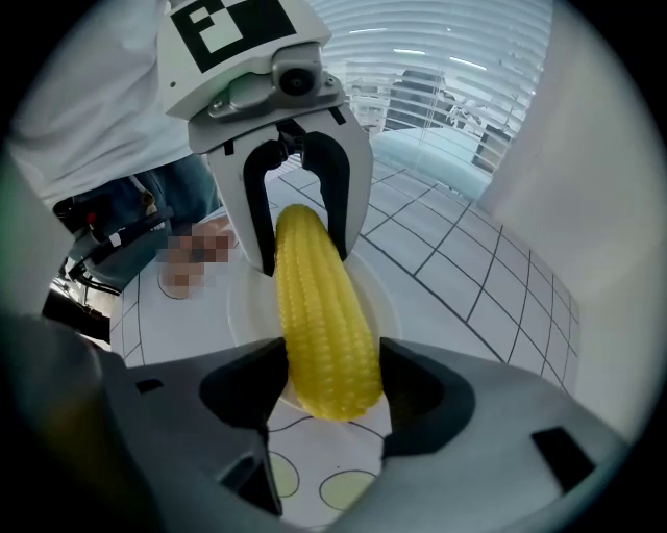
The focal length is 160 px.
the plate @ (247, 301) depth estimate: 14cm
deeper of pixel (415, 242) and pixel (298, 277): pixel (415, 242)
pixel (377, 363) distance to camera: 7cm
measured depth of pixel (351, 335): 7cm
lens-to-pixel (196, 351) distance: 11cm
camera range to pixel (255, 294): 14cm
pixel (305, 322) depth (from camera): 8cm
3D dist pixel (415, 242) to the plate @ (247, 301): 19cm
